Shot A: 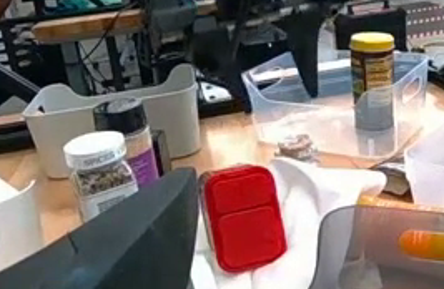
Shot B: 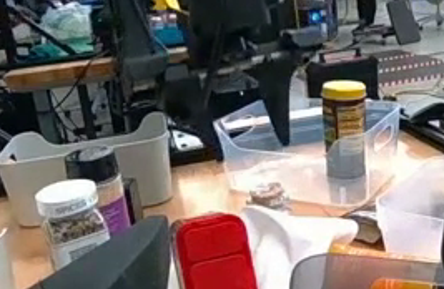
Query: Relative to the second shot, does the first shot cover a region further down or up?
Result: Down
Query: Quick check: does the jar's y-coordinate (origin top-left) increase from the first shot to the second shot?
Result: Yes
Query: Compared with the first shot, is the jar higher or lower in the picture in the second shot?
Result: Lower
